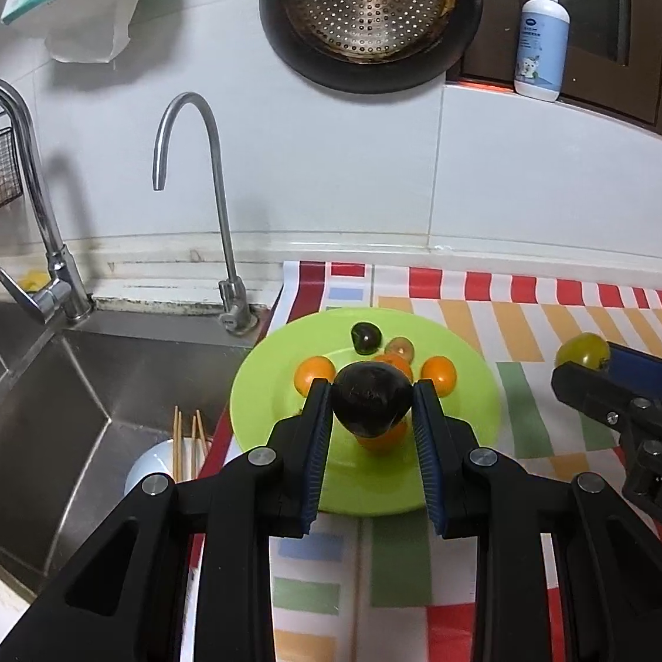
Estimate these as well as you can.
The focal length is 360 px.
> Of the pan at (383, 20) and the dark fruit at (370, 396), which is a longer way from the camera?
[A] the pan [B] the dark fruit
[A]
> Of the green plate and the colourful striped cloth, which is a longer way from the camera?
[A] the green plate [B] the colourful striped cloth
[A]
> would the dark fruit at (370, 396) be more than 0.61 in across
[A] Yes [B] No
[A]
> What's the z-distance of the soap bottle from the camera?
[A] 7.7 in [B] 11.4 in
[B]
